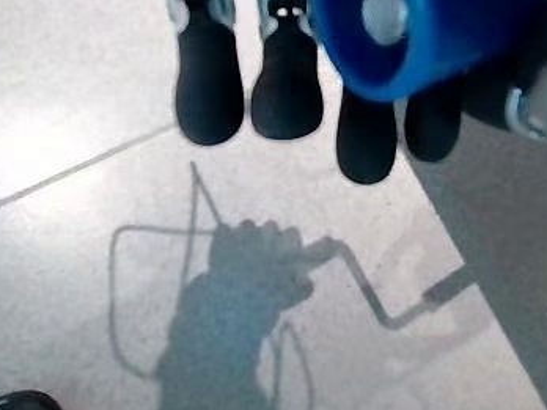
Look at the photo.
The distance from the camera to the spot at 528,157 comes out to 63.0 centimetres.
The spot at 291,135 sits 12.2 centimetres from the camera.
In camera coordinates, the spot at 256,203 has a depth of 52.4 centimetres.
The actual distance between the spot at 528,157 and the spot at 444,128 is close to 58.4 centimetres.
